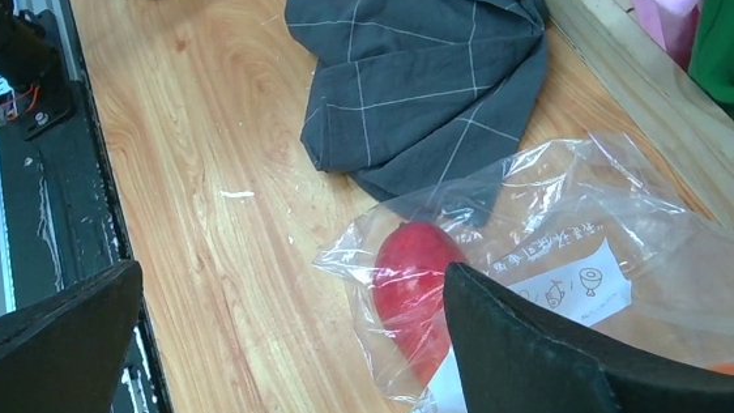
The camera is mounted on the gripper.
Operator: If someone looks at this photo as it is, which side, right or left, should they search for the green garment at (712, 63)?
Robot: right
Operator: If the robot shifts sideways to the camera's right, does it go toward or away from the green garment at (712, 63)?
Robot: toward
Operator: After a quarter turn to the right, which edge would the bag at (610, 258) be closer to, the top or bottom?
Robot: bottom
